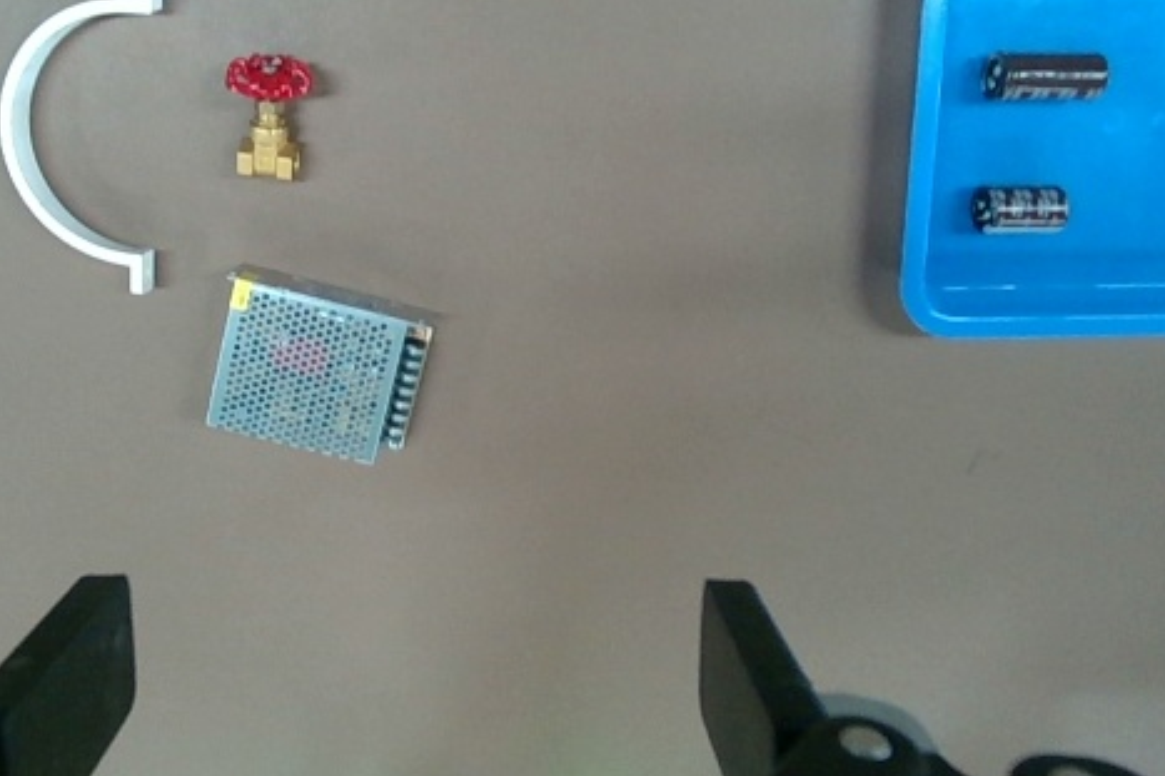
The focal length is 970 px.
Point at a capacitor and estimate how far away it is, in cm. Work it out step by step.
Location: (1014, 76)
Opposite edges: (984, 77), (1108, 77)
Apparent size = 1108 − 984 = 124 px
Real size ≈ 6.9 cm
Depth = focal length × real size ÷ apparent size = 970 × 6.9 ÷ 124 = 54.0 cm
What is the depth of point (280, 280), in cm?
61.2
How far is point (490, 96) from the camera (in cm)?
60.0
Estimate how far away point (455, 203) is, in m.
0.615
